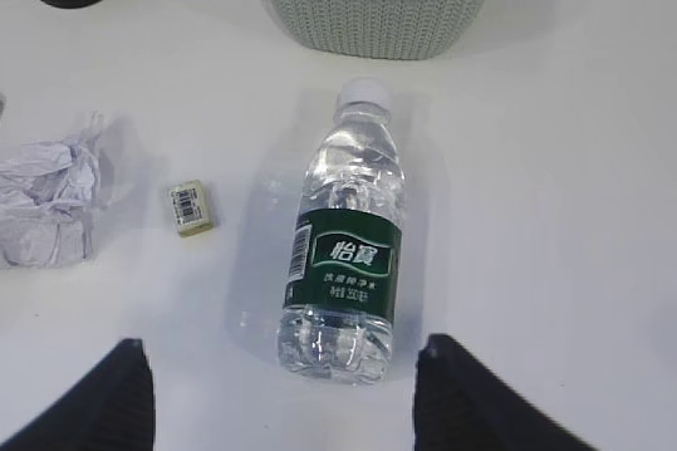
What's the left-right and up-down distance between where the gripper is pointing and the basket near (371, 3) (centimetres)?
5.9 cm right and 4.2 cm up.
how much further forward from the gripper tips to the basket near (371, 3)
(Unit: centimetres)
Approx. 28.0 cm.
if the hand moves 7.6 cm straight ahead, does it still fall short of the bottle near (334, 336)
yes
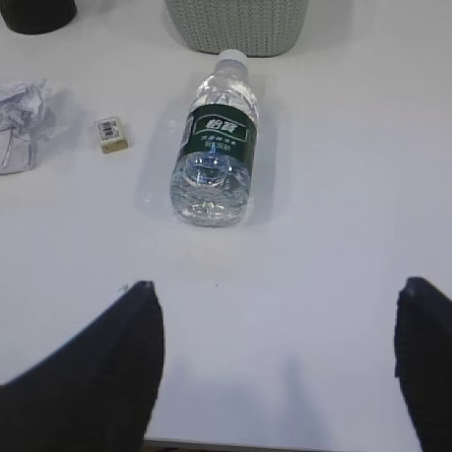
how much further forward from the gripper tips to the green label near (219, 129)
(Unit: centimetres)
Approx. 26.9 cm.
if the hand moves 20 cm straight ahead, does it still fall short of the basket near (244, 7)
yes
